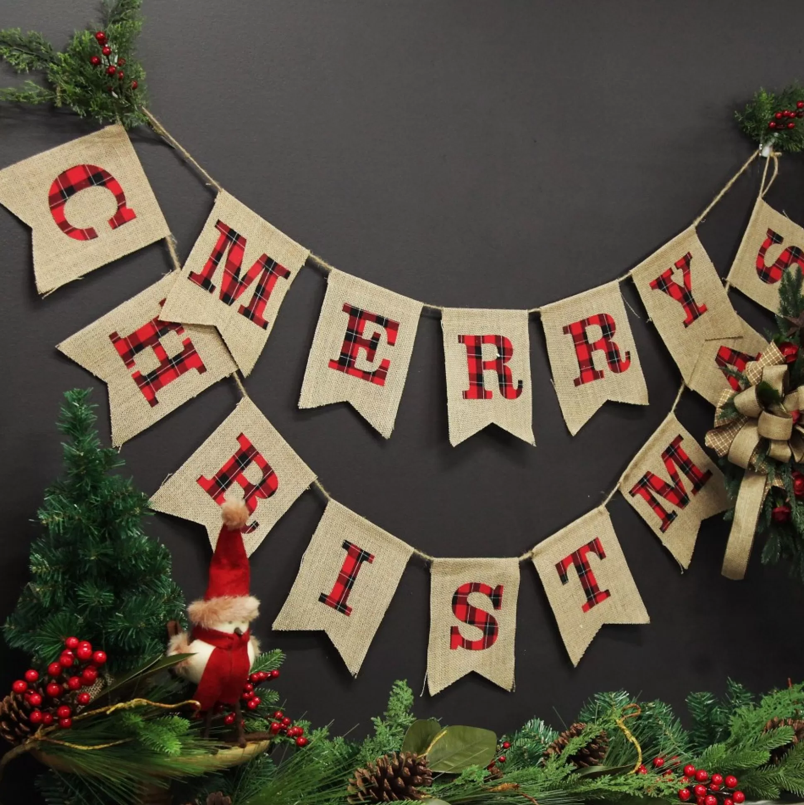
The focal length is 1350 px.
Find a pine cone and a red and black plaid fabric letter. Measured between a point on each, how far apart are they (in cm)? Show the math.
Pine cone: pixel (583, 752), depth ≈ 141.8 cm
Red and black plaid fabric letter: pixel (165, 361), depth ≈ 142.0 cm
Offset in the image plane ≈ 60.2 cm
Depth offset = 142.0 - 141.8 = 0.2 cm
Straight-line distance = √(offset in the image plane² + depth offset²) = √(60.2² + 0.2²) = 60.2 cm
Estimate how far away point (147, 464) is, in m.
1.423
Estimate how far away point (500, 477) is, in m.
1.614
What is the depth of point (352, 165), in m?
1.547
